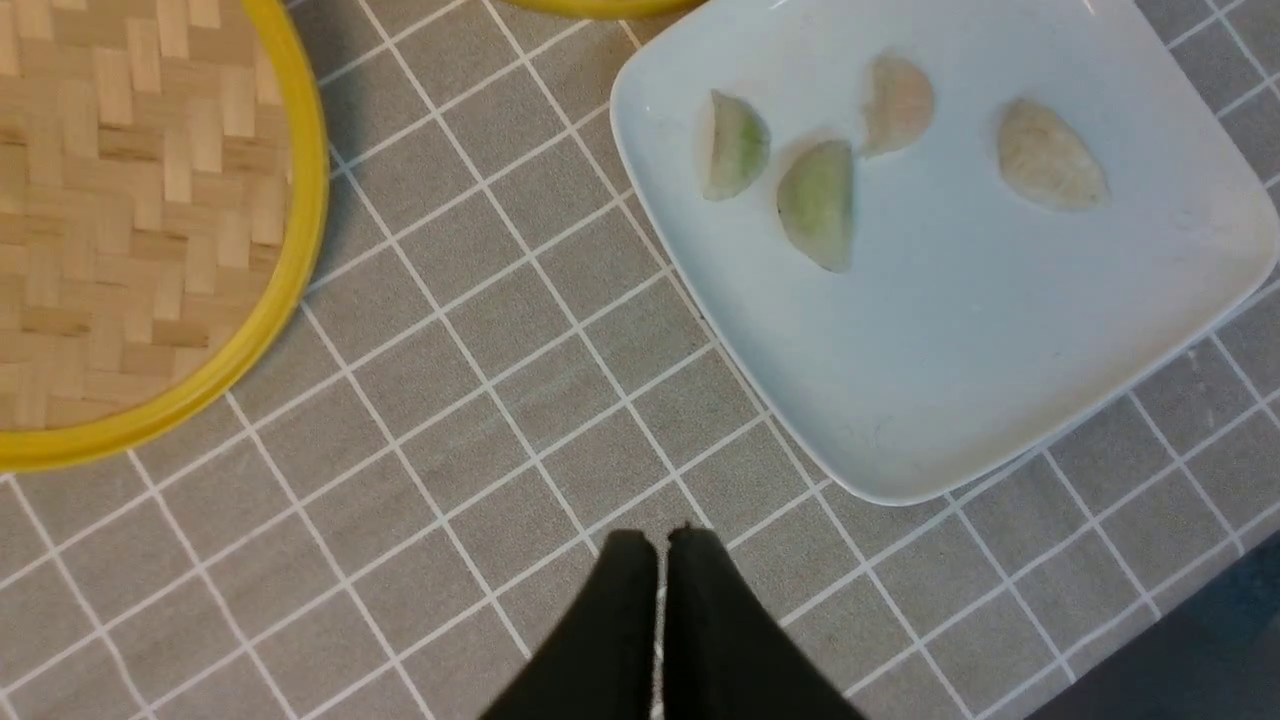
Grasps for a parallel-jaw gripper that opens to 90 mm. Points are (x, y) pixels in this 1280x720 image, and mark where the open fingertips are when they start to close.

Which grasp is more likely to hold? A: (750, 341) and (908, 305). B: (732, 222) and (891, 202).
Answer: B

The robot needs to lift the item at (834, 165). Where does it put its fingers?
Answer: [[751, 206], [869, 206]]

